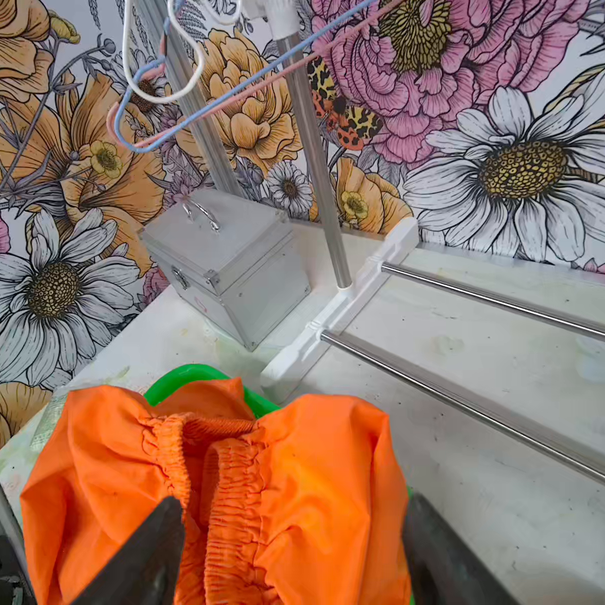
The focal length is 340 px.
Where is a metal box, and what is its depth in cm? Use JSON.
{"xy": [218, 242], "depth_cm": 51.0}
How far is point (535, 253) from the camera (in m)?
0.535
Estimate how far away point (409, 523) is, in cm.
8.7
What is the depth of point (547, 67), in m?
0.386
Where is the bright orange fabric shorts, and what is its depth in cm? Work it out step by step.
Location: (289, 490)
Edges: (23, 491), (407, 491)
Size in the image = 407 − 23 = 384 px
Real size ≈ 32.8 cm
Depth = focal length × real size / size in the image = 340 × 32.8 / 384 = 29.0 cm
